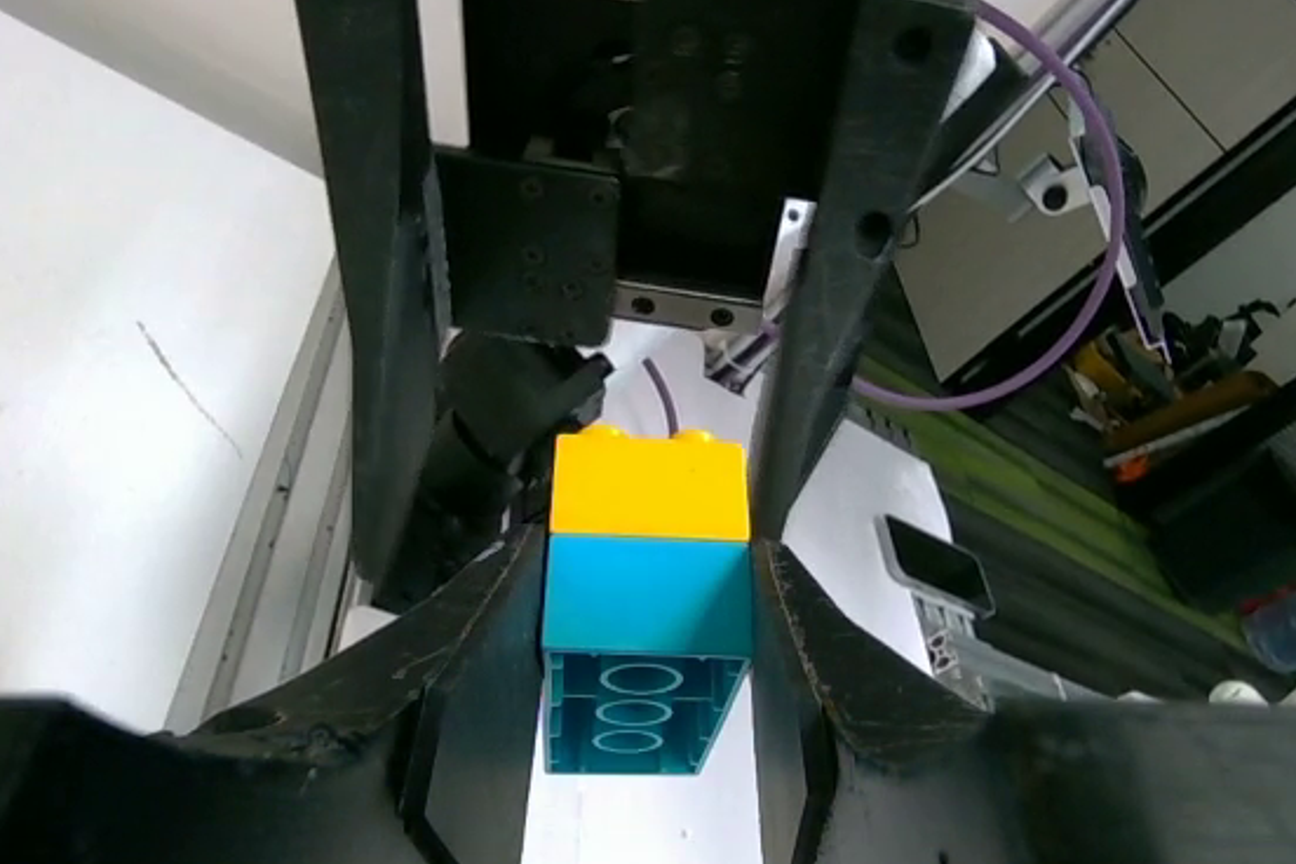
If I'm looking through this camera, how far away is the yellow brick at <625, 484>, in m?
Answer: Looks like 0.15 m.
I need the length of the yellow brick at <625, 484>. I need it in m.
Answer: Somewhere around 0.03 m.
Need depth of the blue brick at <646, 613> from the camera. I need it in m.
Answer: Roughly 0.14 m.
